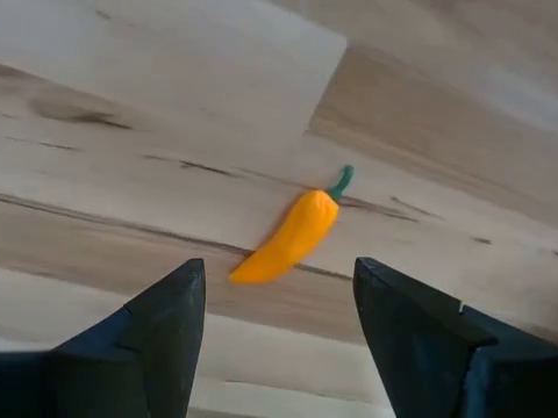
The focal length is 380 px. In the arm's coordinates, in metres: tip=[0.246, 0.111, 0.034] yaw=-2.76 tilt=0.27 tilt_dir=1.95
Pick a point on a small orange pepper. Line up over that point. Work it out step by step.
Small orange pepper: pixel (292, 237)
Where the gripper would land: (279, 196)
Offset right in the image ≈ 0.006 m
Offset up in the image ≈ -0.013 m
Image right, in the arm's axes = (cos(yaw), sin(yaw)) = (cos(-2.76), sin(-2.76)) = (-0.928, -0.372)
Image up, in the arm's axes = (-sin(yaw), cos(yaw)) = (0.372, -0.928)
Move = offset right × image right + offset up × image up = 0.006 × (-0.928, -0.372) + (-0.013) × (0.372, -0.928) = (-0.010, 0.010) m
Target = tip + move = (0.246, 0.111) + (-0.010, 0.010) = (0.236, 0.121) m
Length of the move = √((-0.010)² + 0.010²) = 0.014 m
Lined up already (within 0.02 m)? 0.014 < 0.02, so yes
